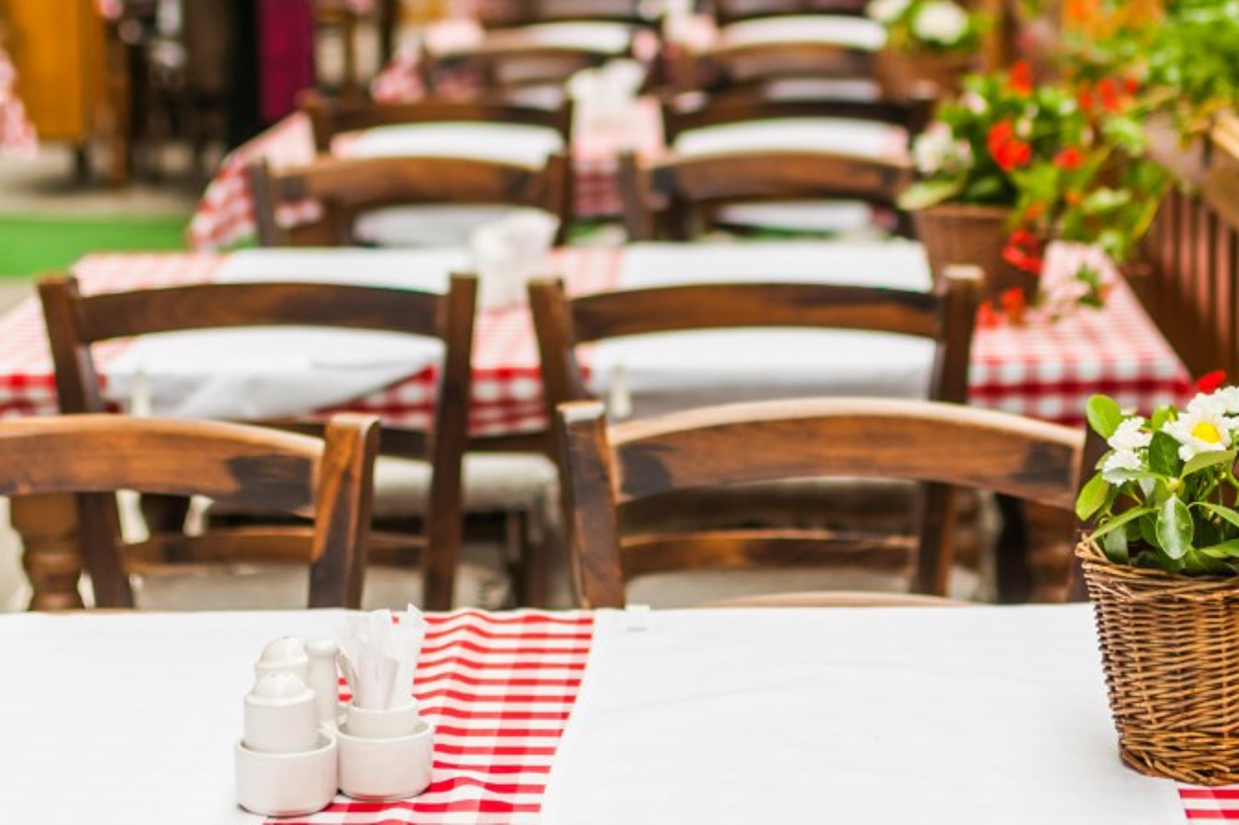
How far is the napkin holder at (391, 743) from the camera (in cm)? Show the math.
Opposite edges: (411, 699), (411, 798)
Actual span: about 7.9 cm
Apparent span = 798 - 699 = 99 px
Focal length: about 2700 px
Depth = focal length * actual span / apparent span = 2700 * 7.9 / 99 = 215.5 cm
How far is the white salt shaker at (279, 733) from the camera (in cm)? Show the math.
Opposite edges: (285, 669), (285, 817)
Actual span: about 11.6 cm
Apparent span = 817 - 669 = 148 px
Depth = focal length * actual span / apparent span = 2700 * 11.6 / 148 = 211.6 cm
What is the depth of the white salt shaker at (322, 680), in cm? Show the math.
Opposite edges: (323, 640), (325, 730)
Actual span: about 7.3 cm
Apparent span = sqrt((325 - 323)^2 + (730 - 640)^2) = 90 px
Depth = focal length * actual span / apparent span = 2700 * 7.3 / 90 = 219.0 cm
